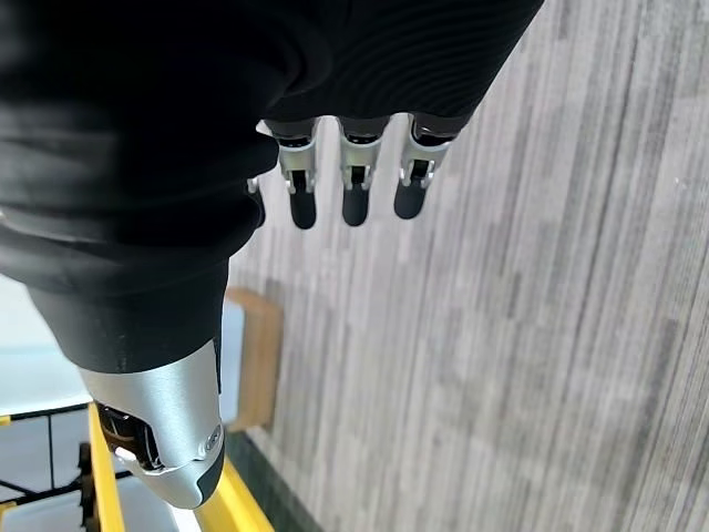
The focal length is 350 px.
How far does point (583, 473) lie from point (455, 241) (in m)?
0.34

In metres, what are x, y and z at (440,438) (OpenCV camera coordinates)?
(0.171, 0.260, 0.586)

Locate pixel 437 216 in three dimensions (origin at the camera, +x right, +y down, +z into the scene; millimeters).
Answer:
(158, -105, 555)

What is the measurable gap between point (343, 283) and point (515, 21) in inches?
26.12

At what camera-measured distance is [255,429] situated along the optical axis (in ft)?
3.40

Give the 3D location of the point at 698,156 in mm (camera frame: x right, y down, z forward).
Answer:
(361, -126, 345)

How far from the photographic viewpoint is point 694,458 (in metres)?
0.36

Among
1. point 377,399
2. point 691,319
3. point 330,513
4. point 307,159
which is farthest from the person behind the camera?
point 330,513

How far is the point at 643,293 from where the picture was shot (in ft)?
1.26

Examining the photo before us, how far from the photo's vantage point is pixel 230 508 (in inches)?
30.26

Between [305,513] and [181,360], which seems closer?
[181,360]

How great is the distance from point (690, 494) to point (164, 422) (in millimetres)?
539

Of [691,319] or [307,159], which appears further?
[691,319]

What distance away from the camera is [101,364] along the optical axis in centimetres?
7.0

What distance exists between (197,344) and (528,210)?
48.8cm

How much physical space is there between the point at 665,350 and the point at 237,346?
2.613 ft

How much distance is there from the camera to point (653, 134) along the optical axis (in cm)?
37.0

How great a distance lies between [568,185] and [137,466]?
503 mm

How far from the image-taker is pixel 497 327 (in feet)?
1.65

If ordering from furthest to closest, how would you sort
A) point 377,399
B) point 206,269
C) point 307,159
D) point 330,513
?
point 330,513 > point 377,399 > point 307,159 > point 206,269

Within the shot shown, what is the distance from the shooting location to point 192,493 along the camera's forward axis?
0.345ft

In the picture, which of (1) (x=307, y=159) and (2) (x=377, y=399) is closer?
(1) (x=307, y=159)

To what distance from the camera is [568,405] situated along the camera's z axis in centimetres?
44.7
